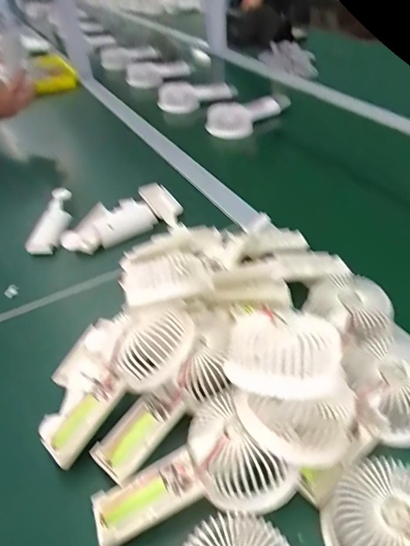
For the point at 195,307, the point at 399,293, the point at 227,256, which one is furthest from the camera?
the point at 399,293

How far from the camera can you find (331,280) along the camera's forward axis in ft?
1.494

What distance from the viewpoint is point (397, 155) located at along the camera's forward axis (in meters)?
1.082

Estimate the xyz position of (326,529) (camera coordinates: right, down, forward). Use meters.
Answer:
(0.089, 0.187, 0.308)

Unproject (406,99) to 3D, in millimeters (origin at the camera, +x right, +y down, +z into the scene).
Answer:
(1081, -930, 2266)

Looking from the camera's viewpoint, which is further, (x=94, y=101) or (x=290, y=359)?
(x=94, y=101)

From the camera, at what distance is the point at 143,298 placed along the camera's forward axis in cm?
39.6

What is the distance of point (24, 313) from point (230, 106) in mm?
570

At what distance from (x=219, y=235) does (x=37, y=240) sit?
26.7 cm

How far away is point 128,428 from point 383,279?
1.015 metres

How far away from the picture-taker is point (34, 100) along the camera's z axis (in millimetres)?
890

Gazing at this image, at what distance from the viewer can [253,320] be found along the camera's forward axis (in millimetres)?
338

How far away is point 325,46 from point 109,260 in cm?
181.3

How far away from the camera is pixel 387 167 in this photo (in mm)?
1102

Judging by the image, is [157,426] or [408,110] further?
[408,110]

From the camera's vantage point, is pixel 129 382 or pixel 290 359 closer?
pixel 290 359

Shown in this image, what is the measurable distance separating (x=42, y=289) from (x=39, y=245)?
0.069 metres

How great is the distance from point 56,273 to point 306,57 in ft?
3.298

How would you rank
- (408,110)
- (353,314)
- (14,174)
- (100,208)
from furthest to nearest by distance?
(408,110)
(14,174)
(100,208)
(353,314)

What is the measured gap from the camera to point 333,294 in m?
0.440

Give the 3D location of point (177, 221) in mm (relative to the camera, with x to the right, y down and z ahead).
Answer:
(-41, -77, 630)

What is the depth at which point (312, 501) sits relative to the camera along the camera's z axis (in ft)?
1.031

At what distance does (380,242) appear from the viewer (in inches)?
46.55
